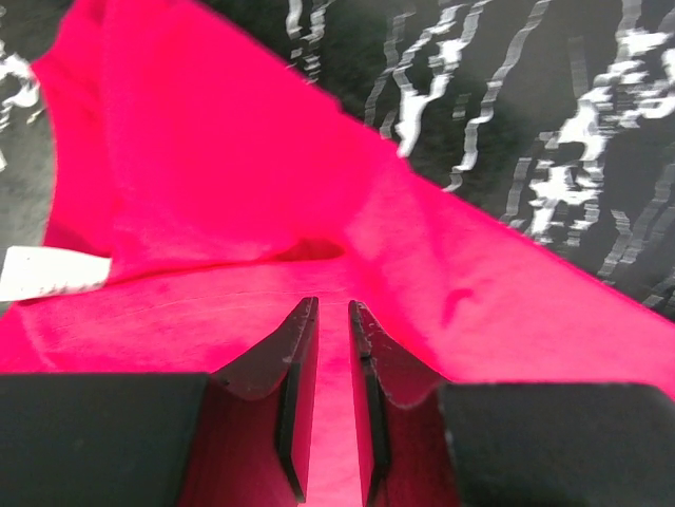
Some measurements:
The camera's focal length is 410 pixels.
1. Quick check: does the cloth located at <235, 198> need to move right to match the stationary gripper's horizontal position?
Yes
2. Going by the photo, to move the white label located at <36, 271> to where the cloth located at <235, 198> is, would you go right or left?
Right
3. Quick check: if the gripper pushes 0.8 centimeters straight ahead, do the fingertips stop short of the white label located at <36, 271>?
Yes
